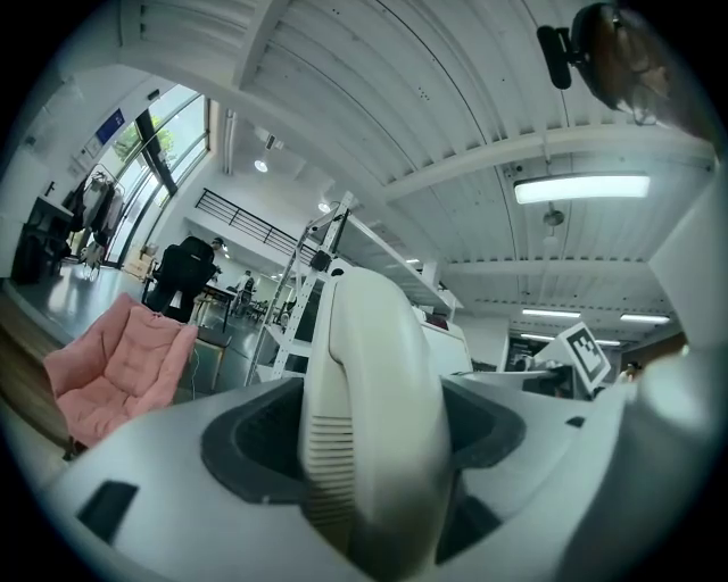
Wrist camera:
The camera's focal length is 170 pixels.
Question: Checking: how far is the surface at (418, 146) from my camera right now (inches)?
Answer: 50.6 in

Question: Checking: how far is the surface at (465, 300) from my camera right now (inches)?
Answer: 157.5 in

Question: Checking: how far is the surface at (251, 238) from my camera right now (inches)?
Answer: 222.2 in

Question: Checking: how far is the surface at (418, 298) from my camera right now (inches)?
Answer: 90.7 in

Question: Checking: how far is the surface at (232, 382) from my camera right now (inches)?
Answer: 51.1 in

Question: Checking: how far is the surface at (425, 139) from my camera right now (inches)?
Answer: 47.0 in

